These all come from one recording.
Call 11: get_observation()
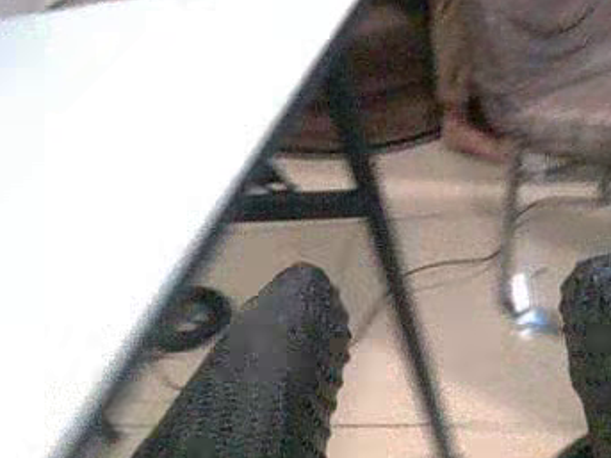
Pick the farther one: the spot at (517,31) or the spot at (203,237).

The spot at (517,31)

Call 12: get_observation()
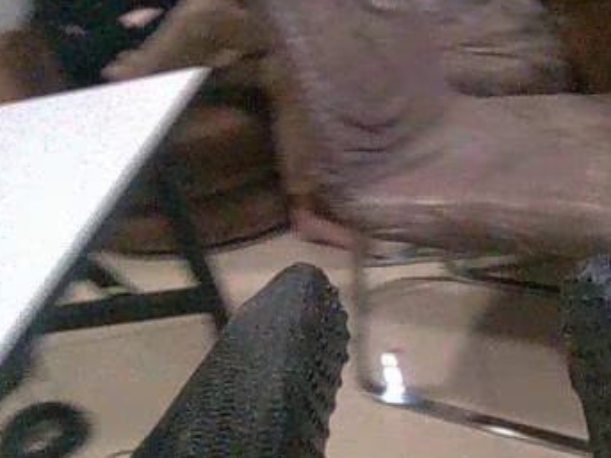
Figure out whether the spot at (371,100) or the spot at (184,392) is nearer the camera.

The spot at (184,392)

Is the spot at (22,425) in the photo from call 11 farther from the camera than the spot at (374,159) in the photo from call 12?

No

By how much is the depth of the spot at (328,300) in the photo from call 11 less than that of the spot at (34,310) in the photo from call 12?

0.350m

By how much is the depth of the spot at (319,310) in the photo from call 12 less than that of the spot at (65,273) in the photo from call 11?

0.296m

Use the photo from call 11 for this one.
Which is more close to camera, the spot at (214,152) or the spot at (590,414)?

The spot at (590,414)

